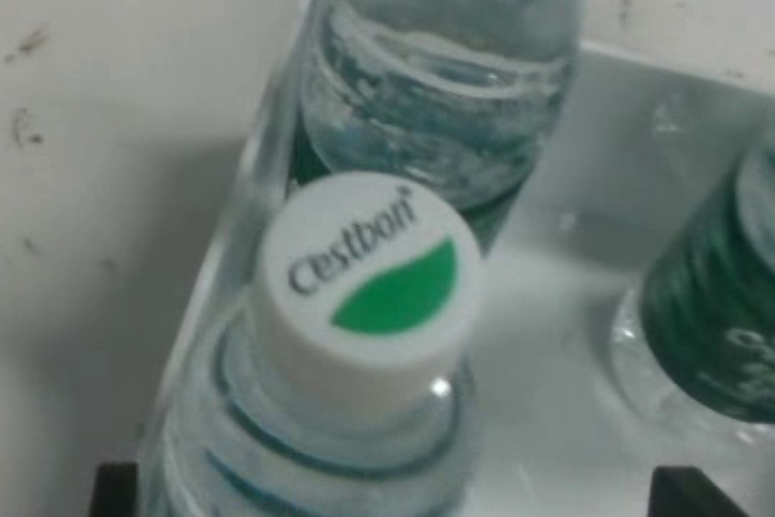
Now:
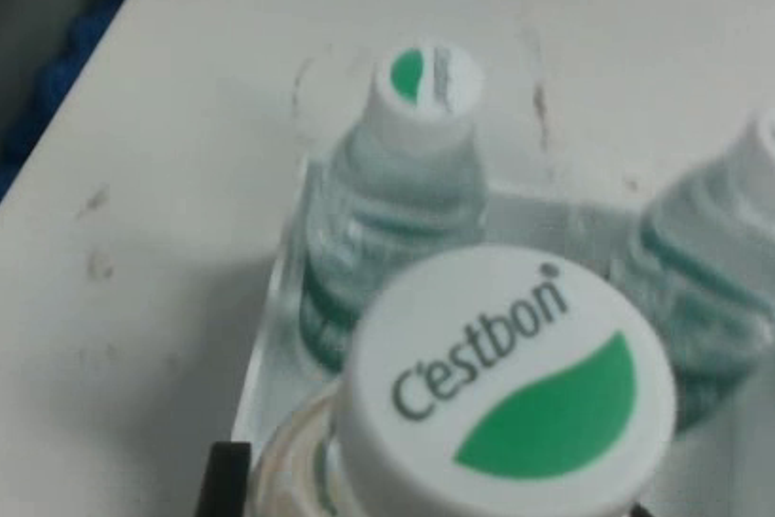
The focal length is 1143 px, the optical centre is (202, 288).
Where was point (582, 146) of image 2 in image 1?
[679, 20]
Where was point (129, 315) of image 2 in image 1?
[59, 199]
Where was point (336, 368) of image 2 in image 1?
hidden
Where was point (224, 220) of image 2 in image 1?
[197, 84]
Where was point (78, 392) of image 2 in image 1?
out of view
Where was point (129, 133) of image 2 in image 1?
out of view
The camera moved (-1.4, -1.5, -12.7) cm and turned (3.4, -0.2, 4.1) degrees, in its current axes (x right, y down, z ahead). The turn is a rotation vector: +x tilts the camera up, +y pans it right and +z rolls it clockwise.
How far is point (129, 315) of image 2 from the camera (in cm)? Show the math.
In image 1: (59, 199)
Lens distortion: small
With the camera's turn undone = (59, 199) rotated by (-3.4, 0.2, -4.1) degrees = (60, 277)
Shift in x = 60 - 129 = -69 px
Pixels from centre = 60 - 202 = -142 px
Depth = (focal length · move right - pixels from centre · move ahead) / shift = (1143 · (-1.4) - (-142) · (-12.7)) / (-69) = (-1600.2 - 1803.4) / (-69) = -3403.6 / (-69) = 49.3 cm
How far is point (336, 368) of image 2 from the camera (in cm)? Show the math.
In image 1: hidden, so can't triangulate
Estimated depth ≈ 43.4 cm
